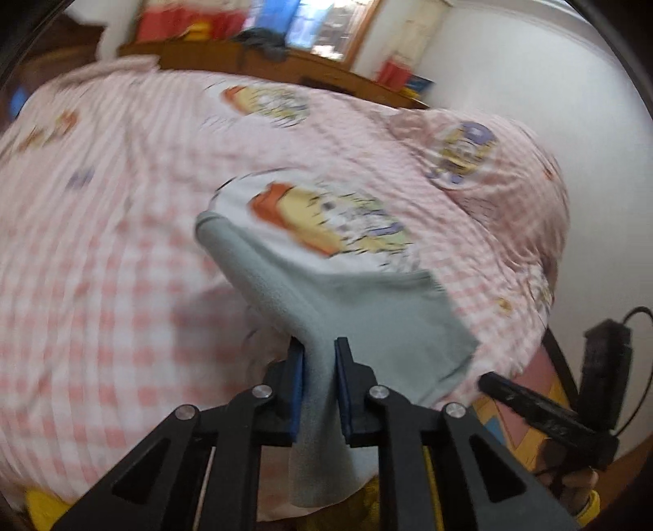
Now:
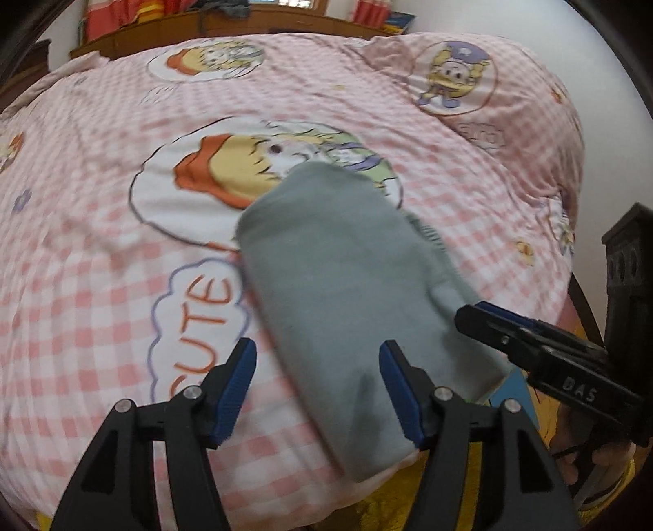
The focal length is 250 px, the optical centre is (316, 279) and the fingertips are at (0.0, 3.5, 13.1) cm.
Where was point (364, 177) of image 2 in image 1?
[391, 241]
